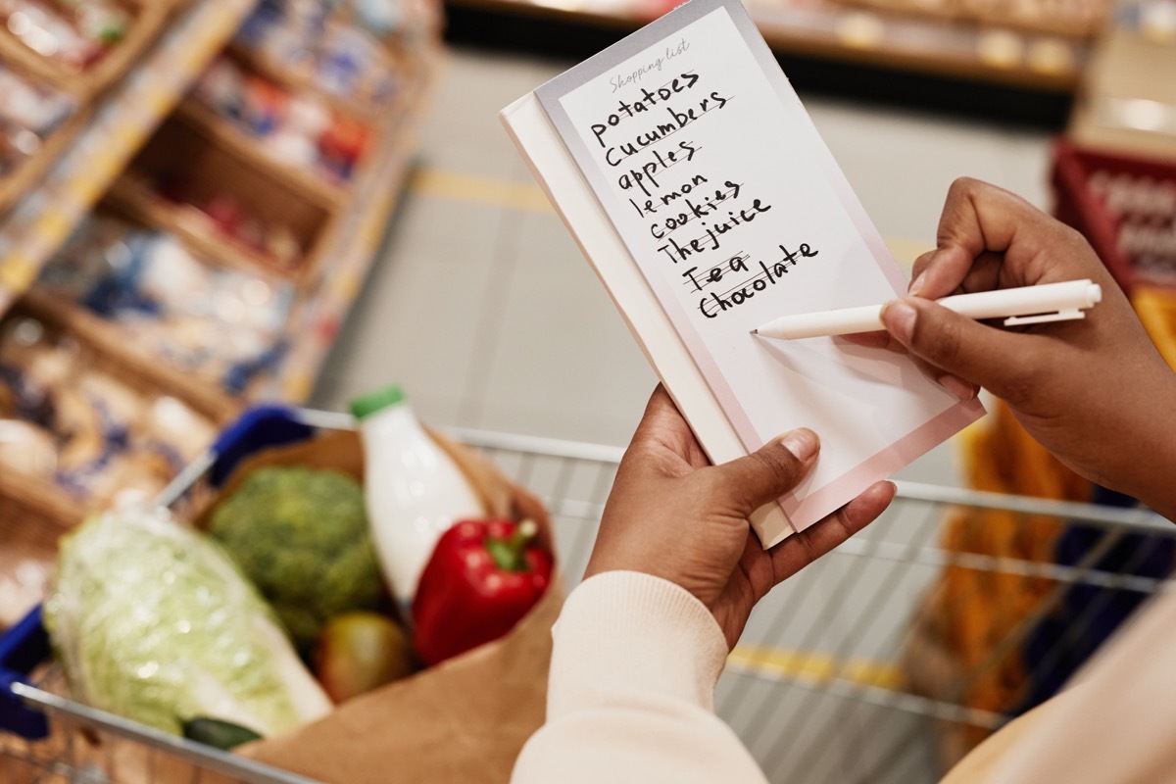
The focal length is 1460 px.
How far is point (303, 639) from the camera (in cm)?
100.8
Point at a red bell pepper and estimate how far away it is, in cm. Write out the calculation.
Location: (477, 585)
Edge pixels: (416, 652), (534, 523)
Size in pixels = sqrt((534 - 416)^2 + (652 - 523)^2) = 175 px
True size: about 11.2 cm
Distance from the camera = focal length * true size / size in pixels = 1460 * 11.2 / 175 = 93.4 cm
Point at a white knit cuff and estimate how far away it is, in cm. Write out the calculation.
Location: (634, 644)
Edge pixels: (552, 654), (723, 637)
Size in pixels = sqrt((723 - 552)^2 + (654 - 637)^2) = 172 px
True size: about 8.1 cm
Distance from the camera = focal length * true size / size in pixels = 1460 * 8.1 / 172 = 68.8 cm
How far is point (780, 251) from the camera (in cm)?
75.9
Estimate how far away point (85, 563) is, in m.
0.910
